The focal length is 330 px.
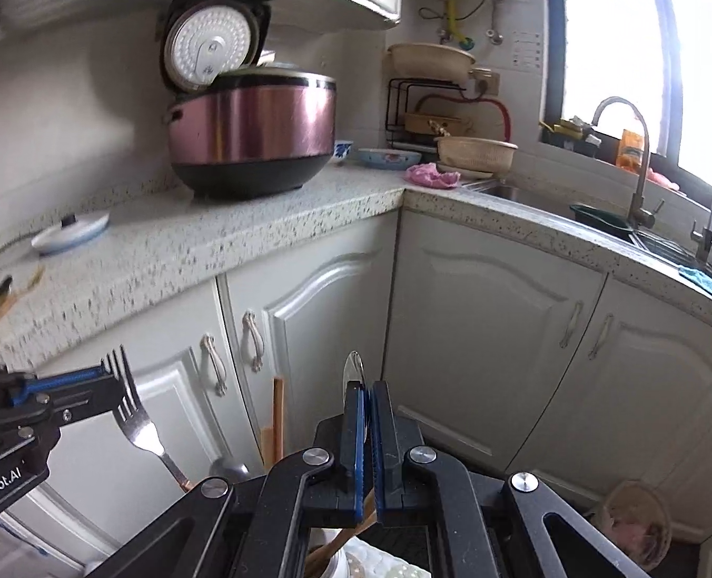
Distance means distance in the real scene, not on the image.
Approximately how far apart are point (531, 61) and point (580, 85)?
24.2 cm

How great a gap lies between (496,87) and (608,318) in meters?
0.85

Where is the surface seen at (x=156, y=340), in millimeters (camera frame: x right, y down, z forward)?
(-233, 57, 326)

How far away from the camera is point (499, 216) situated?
0.55m

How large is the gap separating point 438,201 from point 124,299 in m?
0.55

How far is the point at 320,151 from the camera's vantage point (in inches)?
19.24

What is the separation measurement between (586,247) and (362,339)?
524 mm

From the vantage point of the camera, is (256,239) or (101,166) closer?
(256,239)

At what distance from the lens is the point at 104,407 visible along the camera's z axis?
114 mm

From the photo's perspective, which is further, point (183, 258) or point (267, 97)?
point (267, 97)

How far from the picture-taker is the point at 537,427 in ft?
2.17

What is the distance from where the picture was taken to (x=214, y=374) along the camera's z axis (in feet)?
1.36

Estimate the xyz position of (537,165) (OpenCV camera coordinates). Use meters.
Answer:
(0.614, -0.430, 0.927)

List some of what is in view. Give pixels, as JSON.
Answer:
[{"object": "spoon", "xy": [355, 372]}]

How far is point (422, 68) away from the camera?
816 millimetres

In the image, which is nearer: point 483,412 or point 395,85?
point 483,412

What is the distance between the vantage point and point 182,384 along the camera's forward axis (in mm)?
375

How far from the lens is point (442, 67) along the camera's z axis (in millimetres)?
788
